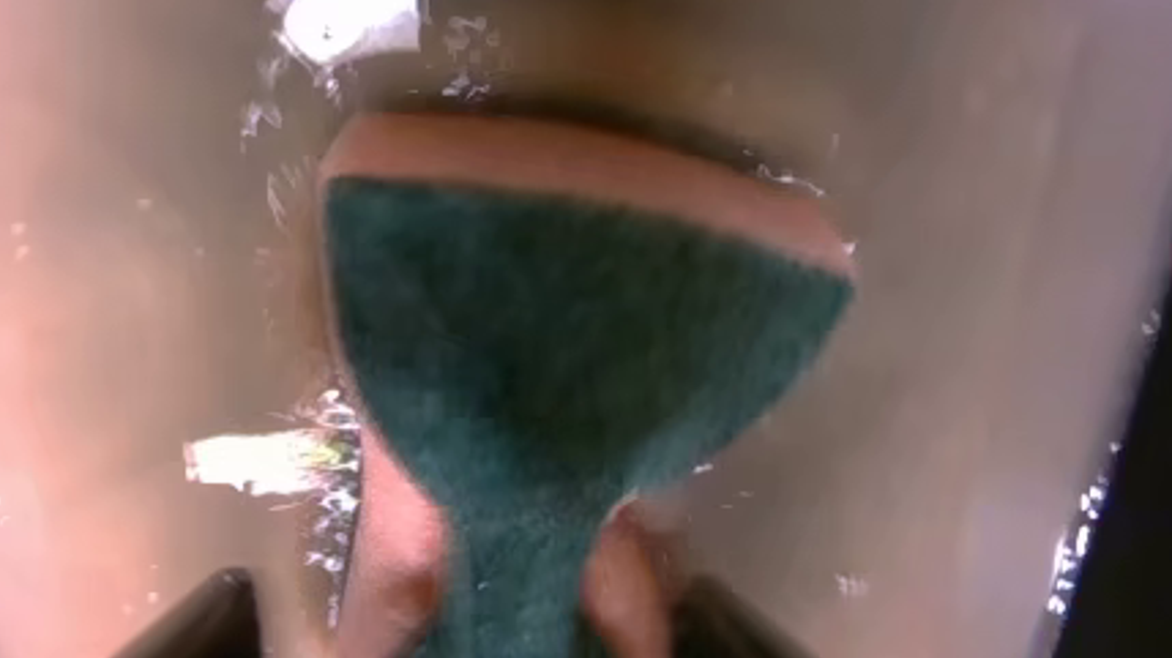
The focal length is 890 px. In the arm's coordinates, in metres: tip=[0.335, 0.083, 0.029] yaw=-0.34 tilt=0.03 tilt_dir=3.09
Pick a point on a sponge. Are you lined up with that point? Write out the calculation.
Sponge: pixel (588, 288)
Where the gripper would land: (461, 584)
Gap right in the image ~ 0.011 m
Gap up in the image ~ 0.037 m
Image right, in the arm's axes = (cos(yaw), sin(yaw)) = (cos(-0.34), sin(-0.34)) = (0.943, -0.333)
Image up, in the arm's axes = (-sin(yaw), cos(yaw)) = (0.333, 0.943)
Move = gap right * image right + gap up * image up = 0.011 * (0.943, -0.333) + 0.037 * (0.333, 0.943) = (0.023, 0.031) m
Goal = tip + move = (0.335, 0.083) + (0.023, 0.031) = (0.358, 0.114) m
Length of the move = sqrt(0.023**2 + 0.031**2) = 0.039 m
Lined up (within 0.02 m)? 0.039 >= 0.02, so no
